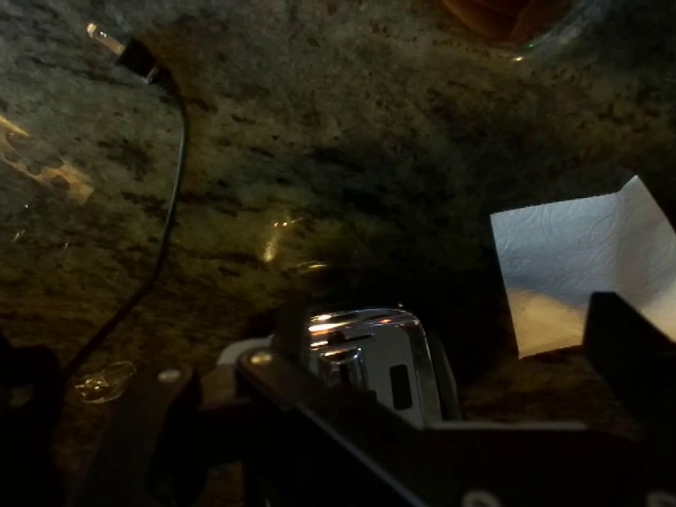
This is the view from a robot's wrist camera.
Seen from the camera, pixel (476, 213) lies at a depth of 41cm.
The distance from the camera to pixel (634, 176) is 40cm.
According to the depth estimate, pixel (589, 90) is 36cm from the camera.
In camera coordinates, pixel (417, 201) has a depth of 40cm.
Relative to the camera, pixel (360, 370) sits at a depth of 37cm.
